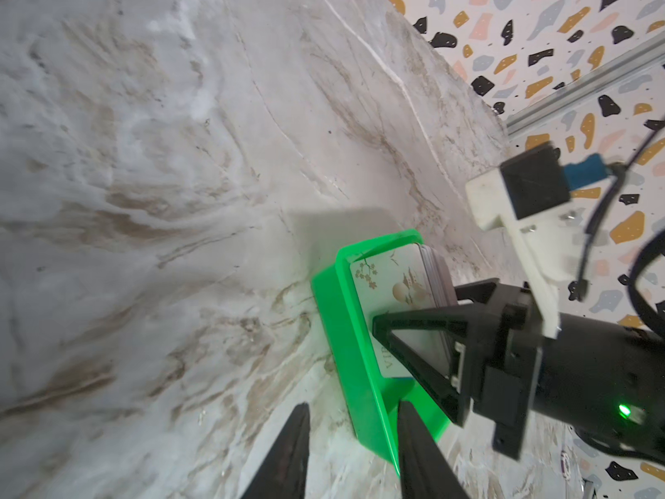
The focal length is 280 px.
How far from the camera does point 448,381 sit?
16.1 centimetres

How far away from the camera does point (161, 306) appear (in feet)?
0.448

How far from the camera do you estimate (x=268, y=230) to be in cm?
18.0

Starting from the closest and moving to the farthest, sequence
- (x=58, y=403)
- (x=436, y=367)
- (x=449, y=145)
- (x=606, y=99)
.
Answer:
(x=58, y=403) < (x=436, y=367) < (x=449, y=145) < (x=606, y=99)

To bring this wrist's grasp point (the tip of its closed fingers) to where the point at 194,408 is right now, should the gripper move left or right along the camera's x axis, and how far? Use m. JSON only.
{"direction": "left", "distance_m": 0.071}

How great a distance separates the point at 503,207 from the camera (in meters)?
0.146

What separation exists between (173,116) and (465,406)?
218 mm

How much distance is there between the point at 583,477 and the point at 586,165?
2.389 ft

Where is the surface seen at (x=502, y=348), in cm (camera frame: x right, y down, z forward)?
(8.9, 4.8, 13.7)

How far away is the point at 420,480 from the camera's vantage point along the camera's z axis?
0.196ft

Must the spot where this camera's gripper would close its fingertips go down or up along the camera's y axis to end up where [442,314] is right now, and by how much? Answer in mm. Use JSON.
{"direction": "up", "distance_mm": 20}

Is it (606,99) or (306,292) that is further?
(606,99)

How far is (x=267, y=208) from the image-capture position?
183mm

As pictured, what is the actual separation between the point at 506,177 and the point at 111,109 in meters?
0.199

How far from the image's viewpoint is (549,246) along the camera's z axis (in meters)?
0.138

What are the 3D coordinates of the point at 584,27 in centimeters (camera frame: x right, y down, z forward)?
(41.6, -34.0, 44.5)

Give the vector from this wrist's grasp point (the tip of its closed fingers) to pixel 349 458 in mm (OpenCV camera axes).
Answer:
(5, 74, 87)

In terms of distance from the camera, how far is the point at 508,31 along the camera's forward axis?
44.4 centimetres

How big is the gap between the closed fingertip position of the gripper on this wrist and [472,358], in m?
0.084

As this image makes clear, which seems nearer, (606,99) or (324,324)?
(324,324)

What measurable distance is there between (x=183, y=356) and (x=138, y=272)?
0.041 m

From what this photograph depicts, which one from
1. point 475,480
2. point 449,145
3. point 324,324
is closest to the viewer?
point 324,324

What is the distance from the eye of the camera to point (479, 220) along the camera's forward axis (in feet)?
0.505

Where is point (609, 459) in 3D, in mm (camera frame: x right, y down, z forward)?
(546, 385, 491)

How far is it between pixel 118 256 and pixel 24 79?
7.4 centimetres

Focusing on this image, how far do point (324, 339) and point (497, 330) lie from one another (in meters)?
0.106
